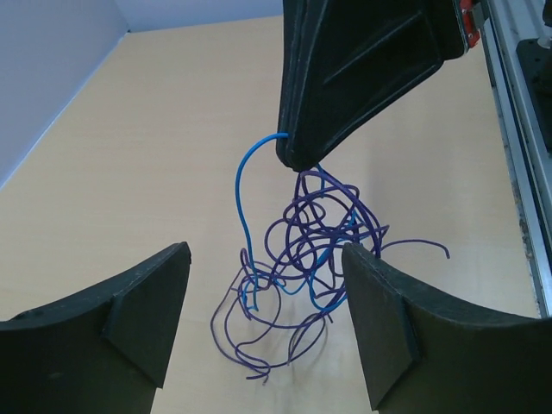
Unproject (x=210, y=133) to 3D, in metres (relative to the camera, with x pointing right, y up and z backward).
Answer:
(-0.101, 0.116, -0.499)

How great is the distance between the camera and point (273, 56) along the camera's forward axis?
582mm

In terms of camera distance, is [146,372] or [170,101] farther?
[170,101]

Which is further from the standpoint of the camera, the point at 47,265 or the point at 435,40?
the point at 47,265

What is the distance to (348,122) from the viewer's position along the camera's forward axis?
147mm

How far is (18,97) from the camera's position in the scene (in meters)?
0.556

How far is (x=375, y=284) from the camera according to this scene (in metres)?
0.102

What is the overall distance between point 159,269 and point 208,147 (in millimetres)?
388

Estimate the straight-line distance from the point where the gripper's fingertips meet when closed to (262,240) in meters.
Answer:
0.224

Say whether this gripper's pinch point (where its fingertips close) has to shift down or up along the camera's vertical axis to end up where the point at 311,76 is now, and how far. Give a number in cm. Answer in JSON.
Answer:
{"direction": "up", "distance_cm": 7.0}

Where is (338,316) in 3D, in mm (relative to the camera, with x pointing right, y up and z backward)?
(55, -95, -309)

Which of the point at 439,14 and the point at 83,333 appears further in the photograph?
the point at 439,14

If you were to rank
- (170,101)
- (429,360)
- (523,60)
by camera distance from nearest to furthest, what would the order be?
(429,360) < (523,60) < (170,101)

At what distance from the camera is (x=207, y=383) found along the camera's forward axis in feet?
0.980

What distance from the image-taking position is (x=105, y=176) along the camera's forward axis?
492 millimetres

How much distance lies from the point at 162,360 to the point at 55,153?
1.854 feet

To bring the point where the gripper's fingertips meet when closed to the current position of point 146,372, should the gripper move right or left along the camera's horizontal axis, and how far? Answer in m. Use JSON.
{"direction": "left", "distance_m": 0.035}

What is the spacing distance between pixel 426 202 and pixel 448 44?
23.8 centimetres

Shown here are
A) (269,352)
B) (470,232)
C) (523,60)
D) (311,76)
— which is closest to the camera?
(311,76)

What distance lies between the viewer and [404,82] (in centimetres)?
14.8

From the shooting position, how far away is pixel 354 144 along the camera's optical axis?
1.398ft

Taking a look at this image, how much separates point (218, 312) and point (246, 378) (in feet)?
0.225

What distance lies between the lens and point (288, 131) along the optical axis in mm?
139

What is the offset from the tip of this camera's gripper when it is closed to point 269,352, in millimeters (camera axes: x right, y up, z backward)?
(-2, -110, -153)

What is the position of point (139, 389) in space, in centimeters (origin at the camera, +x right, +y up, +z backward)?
(-4.1, -5.2, -9.8)

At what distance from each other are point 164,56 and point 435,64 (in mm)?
642

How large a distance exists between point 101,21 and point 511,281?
849 millimetres
